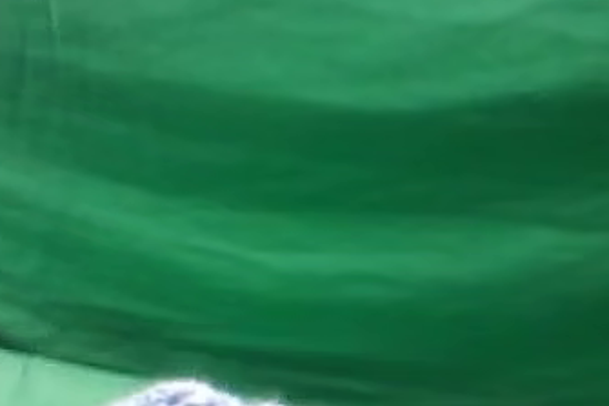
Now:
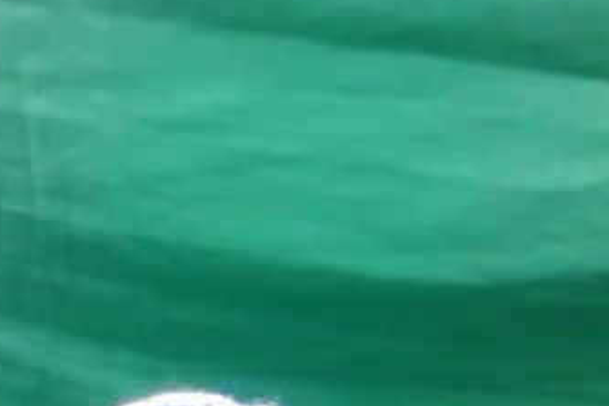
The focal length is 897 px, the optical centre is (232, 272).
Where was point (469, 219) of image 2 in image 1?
[418, 52]
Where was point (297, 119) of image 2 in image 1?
out of view
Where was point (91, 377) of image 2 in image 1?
[104, 218]
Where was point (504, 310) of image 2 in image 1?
[449, 136]
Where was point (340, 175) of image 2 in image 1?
[311, 15]
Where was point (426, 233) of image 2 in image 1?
[383, 66]
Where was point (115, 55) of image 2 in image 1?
out of view
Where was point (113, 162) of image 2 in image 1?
[120, 9]
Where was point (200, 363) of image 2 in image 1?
[196, 198]
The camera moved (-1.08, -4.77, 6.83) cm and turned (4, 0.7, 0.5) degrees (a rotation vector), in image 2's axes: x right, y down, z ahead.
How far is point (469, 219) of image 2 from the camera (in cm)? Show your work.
In image 1: (418, 52)
Lens distortion: small
With the camera's turn undone = (418, 52) rotated by (-4, -0.7, -0.5) degrees = (402, 116)
Disparity in y = 116 - 219 = -103 px
Pixels from centre = 116 - 272 = -156 px
Depth = (focal length × move down - pixels from centre × move ahead) / disparity = (897 × (-4.77) - (-156) × 6.83) / (-103) = (-4278.69 - (-1065.48)) / (-103) = -3213.21 / (-103) = 31.2 cm
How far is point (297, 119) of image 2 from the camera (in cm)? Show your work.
In image 1: out of view, so can't triangulate
Depth ≈ 31.3 cm
